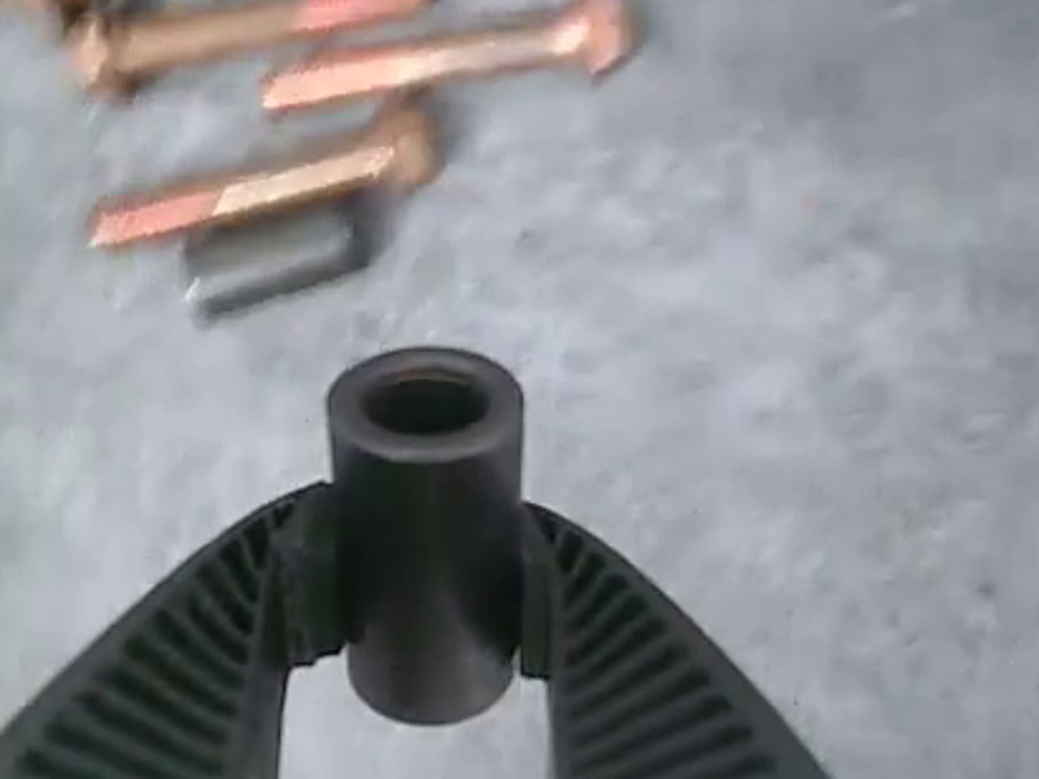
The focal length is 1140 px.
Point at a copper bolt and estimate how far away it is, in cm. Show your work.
Location: (388, 153)
Endpoints: (109, 247), (436, 134)
Span in pixels = √((436 − 109)² + (247 − 134)²) = 346 px
True span ≈ 7.4 cm
Distance = focal length × true span / span in pixels = 1140 × 7.4 / 346 = 24.4 cm
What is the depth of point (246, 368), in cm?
25.0
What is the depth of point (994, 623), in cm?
24.9
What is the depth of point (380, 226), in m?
0.245
